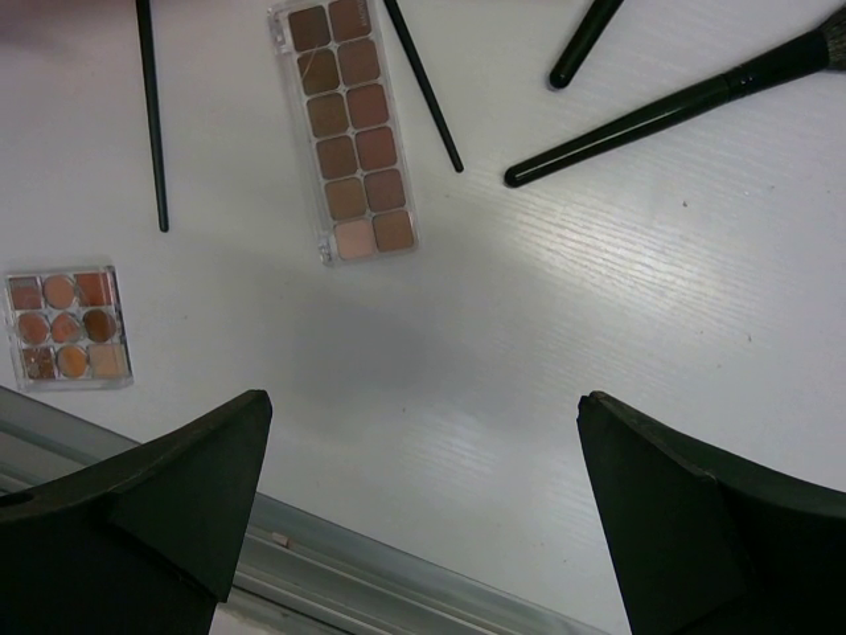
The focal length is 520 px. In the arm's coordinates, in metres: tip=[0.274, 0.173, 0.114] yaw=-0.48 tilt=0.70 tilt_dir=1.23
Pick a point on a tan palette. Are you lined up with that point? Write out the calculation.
Tan palette: pixel (62, 314)
Spot straight below the gripper: (453, 325)
Gap right in the image ≈ -0.224 m
Gap up in the image ≈ 0.003 m
Image right, in the arm's axes = (cos(yaw), sin(yaw)) = (cos(-0.48), sin(-0.48)) = (0.887, -0.462)
Image up, in the arm's axes = (-sin(yaw), cos(yaw)) = (0.462, 0.887)
Move = gap right * image right + gap up * image up = -0.224 * (0.887, -0.462) + 0.003 * (0.462, 0.887) = (-0.197, 0.106) m
Target = tip + move = (0.274, 0.173) + (-0.197, 0.106) = (0.077, 0.279) m
Distance to move = sqrt((-0.197)^2 + 0.106^2) = 0.224 m
Lined up (within 0.02 m)? 0.224 >= 0.02, so no
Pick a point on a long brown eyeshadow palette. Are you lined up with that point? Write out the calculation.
Long brown eyeshadow palette: pixel (327, 42)
Spot straight below the gripper: (453, 325)
Gap right in the image ≈ -0.062 m
Gap up in the image ≈ 0.141 m
Image right, in the arm's axes = (cos(yaw), sin(yaw)) = (cos(-0.48), sin(-0.48)) = (0.887, -0.462)
Image up, in the arm's axes = (-sin(yaw), cos(yaw)) = (0.462, 0.887)
Move = gap right * image right + gap up * image up = -0.062 * (0.887, -0.462) + 0.141 * (0.462, 0.887) = (0.010, 0.154) m
Target = tip + move = (0.274, 0.173) + (0.010, 0.154) = (0.284, 0.327) m
Distance to move = sqrt(0.010^2 + 0.154^2) = 0.154 m
Lined up (within 0.02 m)? 0.154 >= 0.02, so no
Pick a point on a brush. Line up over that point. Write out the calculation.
Brush: pixel (814, 52)
Spot straight below the gripper: (453, 325)
Gap right in the image ≈ 0.163 m
Gap up in the image ≈ 0.127 m
Image right, in the arm's axes = (cos(yaw), sin(yaw)) = (cos(-0.48), sin(-0.48)) = (0.887, -0.462)
Image up, in the arm's axes = (-sin(yaw), cos(yaw)) = (0.462, 0.887)
Move = gap right * image right + gap up * image up = 0.163 * (0.887, -0.462) + 0.127 * (0.462, 0.887) = (0.203, 0.037) m
Target = tip + move = (0.274, 0.173) + (0.203, 0.037) = (0.477, 0.210) m
Distance to move = sqrt(0.203^2 + 0.037^2) = 0.206 m
Lined up to begin with (within 0.02 m)? 0.206 >= 0.02, so no
